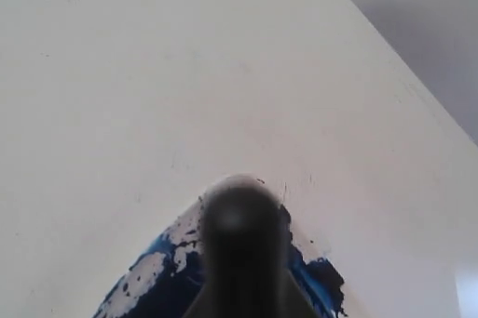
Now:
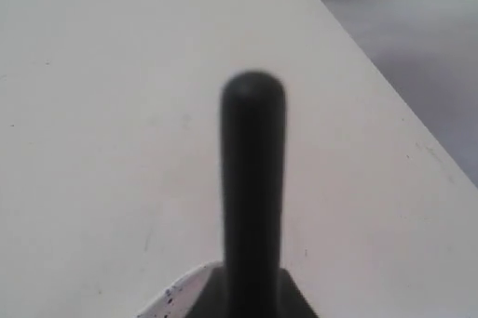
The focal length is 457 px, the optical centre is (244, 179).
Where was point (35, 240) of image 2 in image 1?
[84, 155]
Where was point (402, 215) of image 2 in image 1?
[394, 148]
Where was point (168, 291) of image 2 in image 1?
[200, 198]
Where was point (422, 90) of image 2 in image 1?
[406, 36]
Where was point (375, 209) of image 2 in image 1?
[371, 142]
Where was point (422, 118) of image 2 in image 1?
[407, 64]
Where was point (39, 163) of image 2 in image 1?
[79, 89]
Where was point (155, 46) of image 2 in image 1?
out of view
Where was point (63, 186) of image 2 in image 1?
[101, 110]
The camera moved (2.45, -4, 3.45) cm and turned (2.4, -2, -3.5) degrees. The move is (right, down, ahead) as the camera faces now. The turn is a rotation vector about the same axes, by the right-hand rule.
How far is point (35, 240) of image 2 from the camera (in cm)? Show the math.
In image 1: (84, 155)
Lens distortion: small
With the camera's turn undone = (84, 155) rotated by (-2.4, 2, 3.5) degrees = (103, 165)
Shift in y = 165 − 240 = -75 px
Pixels from centre = 165 − 179 = -14 px
Depth = (focal length × move down − pixels from centre × move ahead) ÷ shift = (457 × (-4) − (-14) × 3.45) ÷ (-75) = (-1828 − (-48.3)) ÷ (-75) = -1779.7 ÷ (-75) = 23.7 cm
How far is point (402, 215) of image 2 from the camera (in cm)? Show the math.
In image 1: (394, 148)
Lens distortion: small
With the camera's turn undone = (394, 148) rotated by (-2.4, 2, 3.5) degrees = (413, 177)
Shift in y = 177 − 215 = -38 px
Pixels from centre = 177 − 179 = -2 px
Depth = (focal length × move down − pixels from centre × move ahead) ÷ shift = (457 × (-4) − (-2) × 3.45) ÷ (-38) = (-1828 − (-6.9)) ÷ (-38) = -1821.1 ÷ (-38) = 47.9 cm
